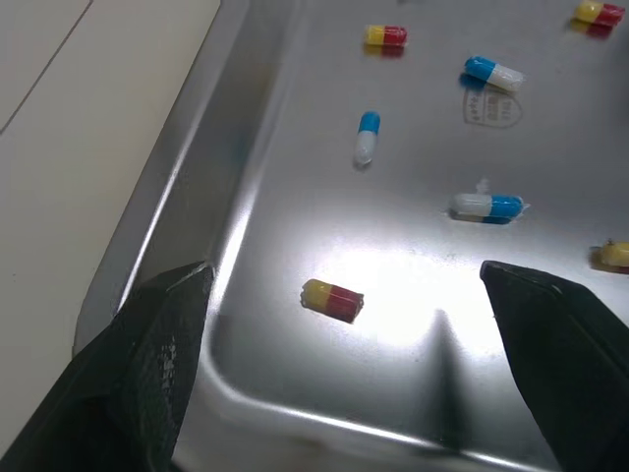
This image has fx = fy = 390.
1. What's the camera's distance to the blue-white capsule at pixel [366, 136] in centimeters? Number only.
15
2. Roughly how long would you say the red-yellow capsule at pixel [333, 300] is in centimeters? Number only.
2
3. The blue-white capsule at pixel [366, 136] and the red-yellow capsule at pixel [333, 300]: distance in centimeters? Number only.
6
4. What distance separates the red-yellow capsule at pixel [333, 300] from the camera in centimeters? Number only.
12
